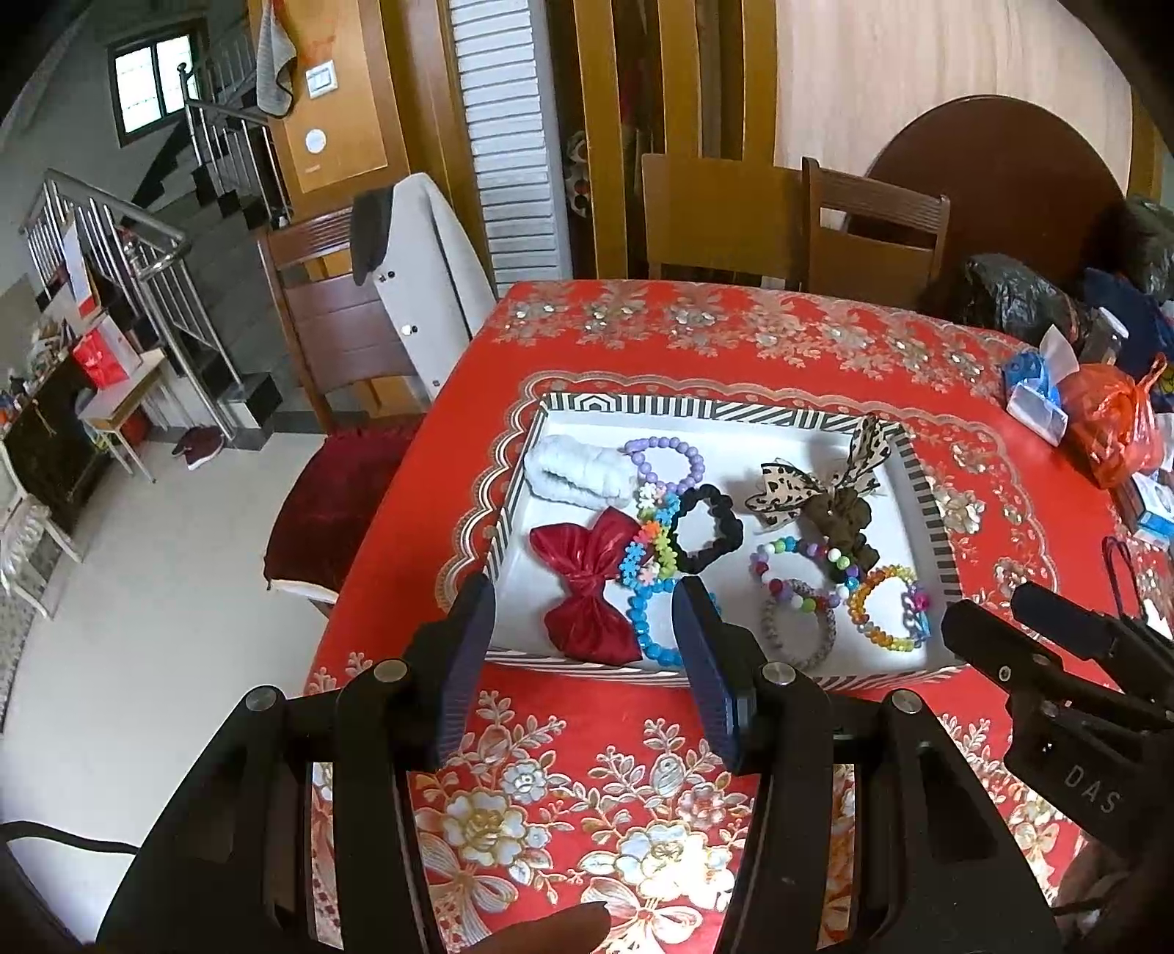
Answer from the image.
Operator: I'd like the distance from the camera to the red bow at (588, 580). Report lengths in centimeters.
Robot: 28.2 cm.
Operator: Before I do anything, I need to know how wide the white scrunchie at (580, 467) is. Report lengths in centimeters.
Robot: 4.6 cm.
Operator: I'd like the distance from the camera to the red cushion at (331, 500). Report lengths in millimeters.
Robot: 800 mm.
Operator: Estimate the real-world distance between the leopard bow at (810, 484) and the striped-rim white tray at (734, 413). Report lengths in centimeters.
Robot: 9.1 cm.
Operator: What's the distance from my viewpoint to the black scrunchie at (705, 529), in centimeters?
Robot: 32.4 cm.
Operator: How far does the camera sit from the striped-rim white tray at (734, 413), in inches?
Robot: 14.4 in.
